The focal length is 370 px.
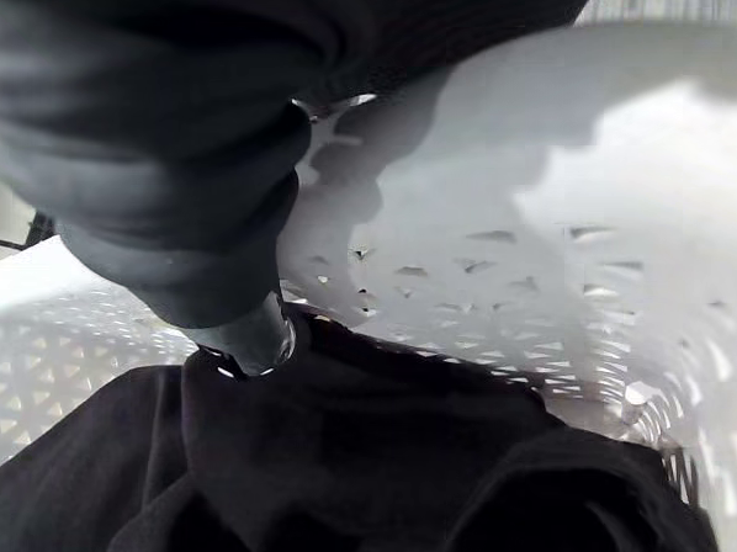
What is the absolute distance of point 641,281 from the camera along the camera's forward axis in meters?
0.069

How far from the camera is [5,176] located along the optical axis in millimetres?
43

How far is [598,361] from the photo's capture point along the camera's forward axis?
101 millimetres

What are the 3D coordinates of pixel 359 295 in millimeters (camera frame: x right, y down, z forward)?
(-2, 5, 93)

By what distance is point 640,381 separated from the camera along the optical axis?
0.321 ft

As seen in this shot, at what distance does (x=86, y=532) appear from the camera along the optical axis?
11.6 cm

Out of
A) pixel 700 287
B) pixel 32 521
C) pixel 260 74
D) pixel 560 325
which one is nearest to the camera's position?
pixel 260 74

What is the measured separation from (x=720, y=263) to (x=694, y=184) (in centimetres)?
1.6

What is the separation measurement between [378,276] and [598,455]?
0.072 m

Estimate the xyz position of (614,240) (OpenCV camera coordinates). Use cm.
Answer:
(4.1, -0.6, 6.3)

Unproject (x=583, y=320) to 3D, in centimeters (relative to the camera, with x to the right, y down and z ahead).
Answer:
(4.8, 1.0, 8.4)

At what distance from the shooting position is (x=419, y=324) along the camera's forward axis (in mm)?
101

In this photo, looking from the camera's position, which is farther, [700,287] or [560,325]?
[560,325]

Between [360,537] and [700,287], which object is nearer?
[700,287]

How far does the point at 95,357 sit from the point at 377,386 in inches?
5.81

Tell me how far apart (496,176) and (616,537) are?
102 mm

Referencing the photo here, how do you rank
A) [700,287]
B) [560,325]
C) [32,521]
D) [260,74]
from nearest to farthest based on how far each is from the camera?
[260,74]
[700,287]
[560,325]
[32,521]

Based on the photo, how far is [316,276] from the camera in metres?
0.089

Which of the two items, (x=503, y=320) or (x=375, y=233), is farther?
(x=503, y=320)

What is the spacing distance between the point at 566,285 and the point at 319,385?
0.256ft

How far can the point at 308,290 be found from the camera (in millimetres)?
98

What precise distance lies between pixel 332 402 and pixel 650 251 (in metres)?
0.091

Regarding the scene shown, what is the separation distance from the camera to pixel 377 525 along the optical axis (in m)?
0.125
